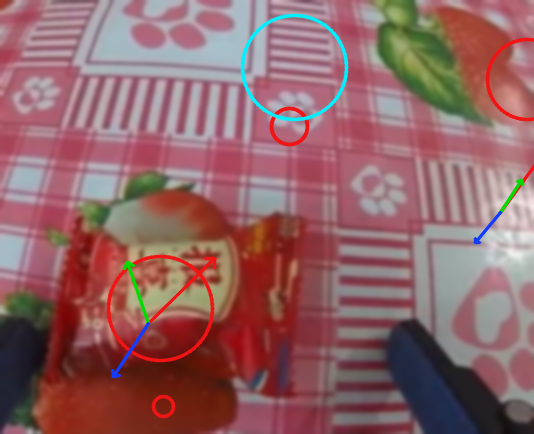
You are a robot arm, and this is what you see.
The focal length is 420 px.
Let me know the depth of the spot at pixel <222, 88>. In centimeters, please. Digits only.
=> 14.3
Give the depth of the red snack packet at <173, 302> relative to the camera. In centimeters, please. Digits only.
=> 8.4
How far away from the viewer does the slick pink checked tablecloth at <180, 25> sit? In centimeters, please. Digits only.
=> 15.3
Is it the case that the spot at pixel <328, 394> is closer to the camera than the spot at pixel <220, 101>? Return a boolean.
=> true
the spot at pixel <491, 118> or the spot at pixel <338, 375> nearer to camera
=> spot at pixel <338, 375>
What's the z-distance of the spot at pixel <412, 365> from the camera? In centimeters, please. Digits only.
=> 9.7
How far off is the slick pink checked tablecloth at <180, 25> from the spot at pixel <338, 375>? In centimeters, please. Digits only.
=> 14.0
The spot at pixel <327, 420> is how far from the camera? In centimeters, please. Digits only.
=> 10.4
